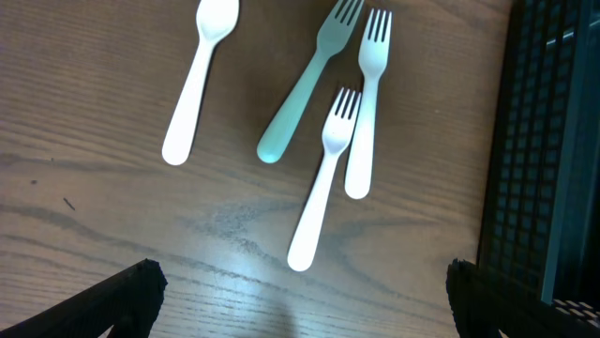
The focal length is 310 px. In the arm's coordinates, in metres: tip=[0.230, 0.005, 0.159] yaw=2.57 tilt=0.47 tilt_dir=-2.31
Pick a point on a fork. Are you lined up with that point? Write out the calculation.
Fork: at (340, 121)
Spot straight below the gripper: (284, 210)
Gap right in the image ≈ 0.047 m
Gap up in the image ≈ 0.078 m
Image right, in the arm's axes = (cos(yaw), sin(yaw)) = (cos(2.57), sin(2.57)) = (-0.841, 0.541)
Image up, in the arm's axes = (-sin(yaw), cos(yaw)) = (-0.541, -0.841)
Move = gap right · image right + gap up · image up = 0.047 · (-0.841, 0.541) + 0.078 · (-0.541, -0.841) = (-0.082, -0.040) m
Target = tip + move = (0.230, 0.005) + (-0.082, -0.040) = (0.148, -0.035) m
Length of the move = √((-0.082)² + (-0.040)²) = 0.091 m
Lined up (within 0.02 m)? 0.091 ≥ 0.02, so no
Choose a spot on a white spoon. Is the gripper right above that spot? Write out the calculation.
White spoon: at (217, 13)
Spot straight below the gripper: (284, 210)
Gap right in the image ≈ -0.058 m
Gap up in the image ≈ 0.166 m
Image right, in the arm's axes = (cos(yaw), sin(yaw)) = (cos(2.57), sin(2.57)) = (-0.841, 0.541)
Image up, in the arm's axes = (-sin(yaw), cos(yaw)) = (-0.541, -0.841)
Move = gap right · image right + gap up · image up = -0.058 · (-0.841, 0.541) + 0.166 · (-0.541, -0.841) = (-0.041, -0.171) m
Target = tip + move = (0.230, 0.005) + (-0.041, -0.171) = (0.189, -0.166) m
Length of the move = √((-0.041)² + (-0.171)²) = 0.176 m
Lined up (within 0.02 m)? 0.176 ≥ 0.02, so no
